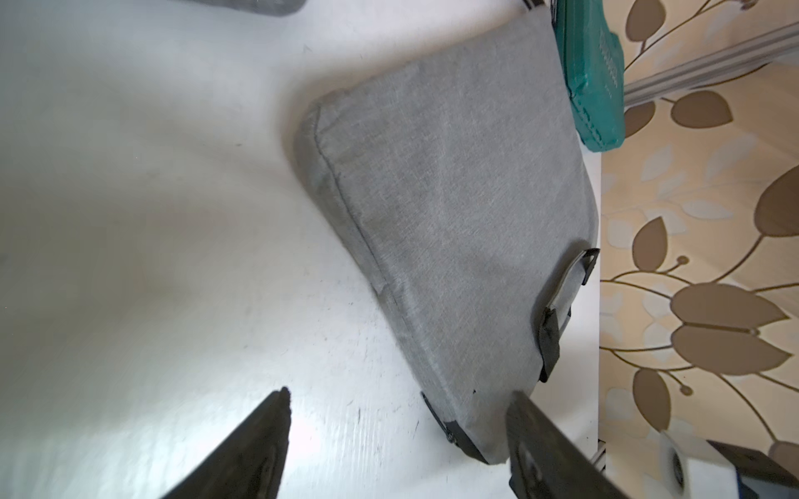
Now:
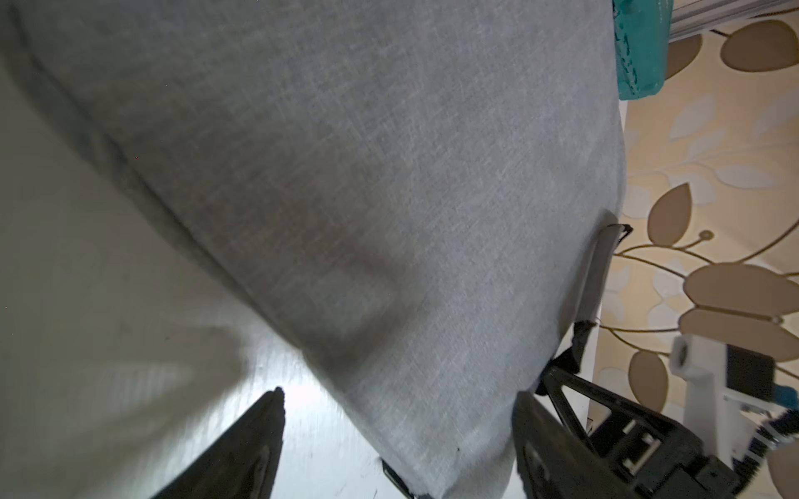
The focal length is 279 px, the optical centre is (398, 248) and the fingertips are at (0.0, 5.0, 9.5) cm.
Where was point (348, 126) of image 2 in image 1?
[410, 173]
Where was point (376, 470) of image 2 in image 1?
[418, 403]
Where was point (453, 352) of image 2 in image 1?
[466, 315]
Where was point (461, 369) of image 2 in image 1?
[472, 329]
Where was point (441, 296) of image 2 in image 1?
[457, 273]
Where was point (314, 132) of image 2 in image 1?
[396, 179]
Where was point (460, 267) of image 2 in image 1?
[468, 257]
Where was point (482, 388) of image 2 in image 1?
[489, 351]
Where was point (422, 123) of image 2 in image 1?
[445, 171]
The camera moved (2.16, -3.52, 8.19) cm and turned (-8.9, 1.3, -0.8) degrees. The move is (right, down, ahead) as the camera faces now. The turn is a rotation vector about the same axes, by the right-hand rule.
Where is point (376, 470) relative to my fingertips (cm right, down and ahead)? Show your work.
Match in image 1: (418, 403)
Lens distortion: small
With the camera's turn undone = (418, 403) rotated by (8.9, -1.3, 0.8) degrees = (409, 350)
Disparity in y = 350 - 470 = -120 px
Pixels from centre = 350 - 248 = 102 px
Depth = (focal length * move down - pixels from centre * move ahead) / disparity = (279 * (-3.52) - 102 * 8.19) / (-120) = (-982.08 - 835.38) / (-120) = -1817.46 / (-120) = 15.1 cm
Right of the camera ~ -1.2 cm
Down from the camera ~ 11.2 cm
Offset = (right, down, depth) - fingertips = (-1.2, 11.2, 15.1) - (0.0, 5.0, 9.5) = (-1.2, 6.2, 5.6) cm
If I closed now, would that point be between the fingertips? no
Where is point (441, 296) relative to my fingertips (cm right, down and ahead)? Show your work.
Match in image 1: (457, 273)
Lens distortion: small
With the camera's turn undone = (457, 273) rotated by (8.9, -1.3, 0.8) degrees = (450, 230)
Disparity in y = 230 - 296 = -66 px
Pixels from centre = 230 - 248 = -18 px
Depth = (focal length * move down - pixels from centre * move ahead) / disparity = (279 * (-3.52) - (-18) * 8.19) / (-66) = (-982.08 - (-147.42)) / (-66) = -834.66 / (-66) = 12.6 cm
Right of the camera = (x - centre x) * depth / focal length = (441 - 398) * 12.6 / 279 = 1.9 cm
Down from the camera = (y - centre y) * depth / focal length = (296 - 248) * 12.6 / 279 = 2.2 cm
Offset = (right, down, depth) - fingertips = (1.9, 2.2, 12.6) - (0.0, 5.0, 9.5) = (1.9, -2.8, 3.1) cm
If I closed now, would that point be between the fingertips? no
